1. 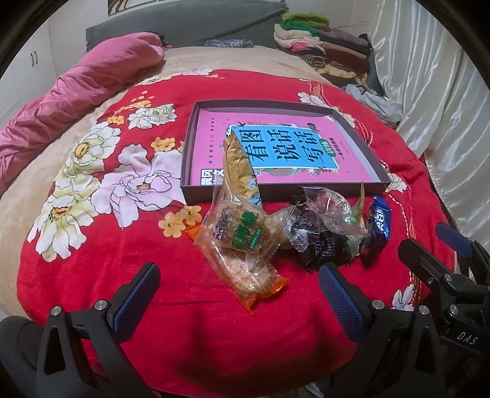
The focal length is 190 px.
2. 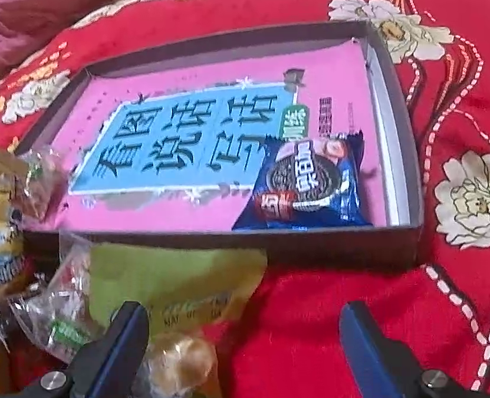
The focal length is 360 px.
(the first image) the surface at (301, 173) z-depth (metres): 0.256
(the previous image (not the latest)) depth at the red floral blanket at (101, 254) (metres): 0.173
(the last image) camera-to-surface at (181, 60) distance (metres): 0.344
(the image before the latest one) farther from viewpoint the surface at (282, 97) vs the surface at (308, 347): surface at (282, 97)
